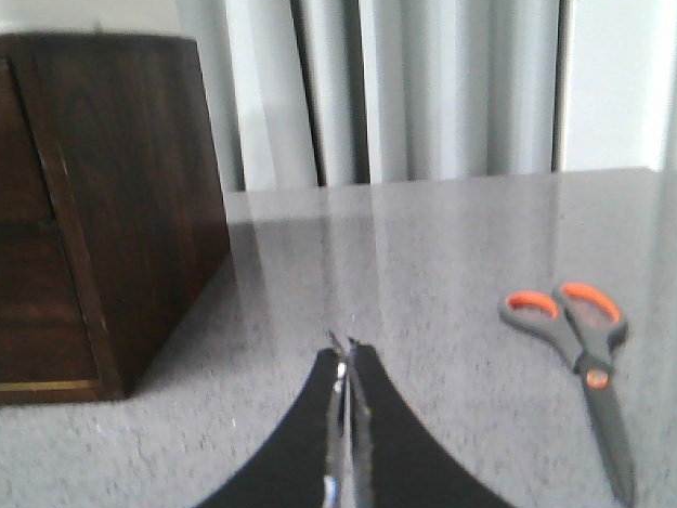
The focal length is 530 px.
how far away is the spot at pixel x=122, y=425 from the camera in this shot Answer: 12.1 inches
how far away is the spot at pixel x=13, y=59 from the camera in this shot Answer: 10.1 inches
how far away is the spot at pixel x=478, y=243 from the camera in this shot Answer: 20.4 inches
how far away is the spot at pixel x=212, y=446 from the camera in this shot Answer: 11.2 inches
